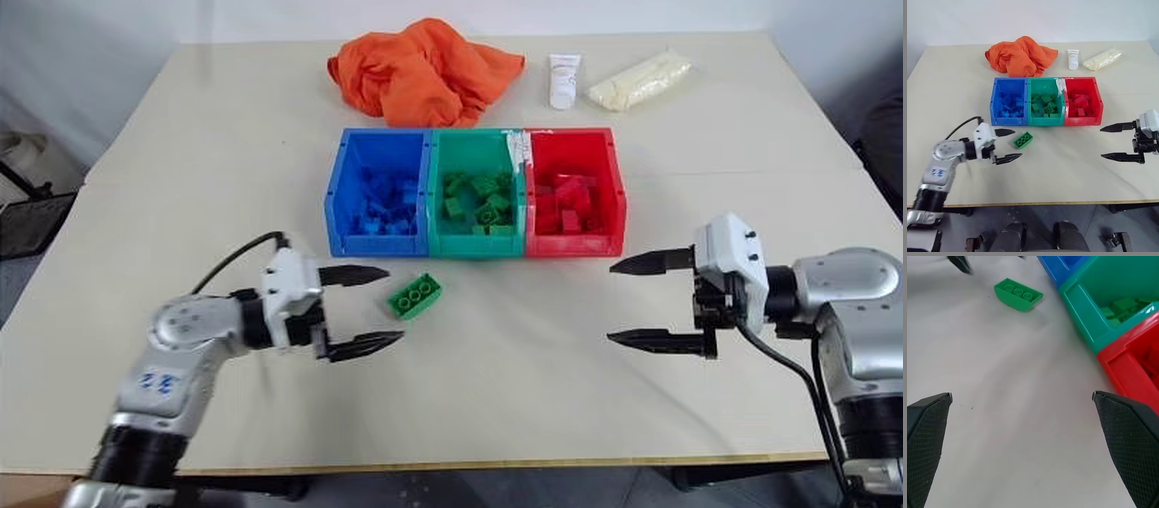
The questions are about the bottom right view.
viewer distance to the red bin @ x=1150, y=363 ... 20.3 cm
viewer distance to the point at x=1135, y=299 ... 30.7 cm
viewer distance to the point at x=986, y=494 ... 15.7 cm
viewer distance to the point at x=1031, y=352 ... 25.8 cm
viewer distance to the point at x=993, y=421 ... 19.8 cm
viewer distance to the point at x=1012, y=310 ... 30.4 cm
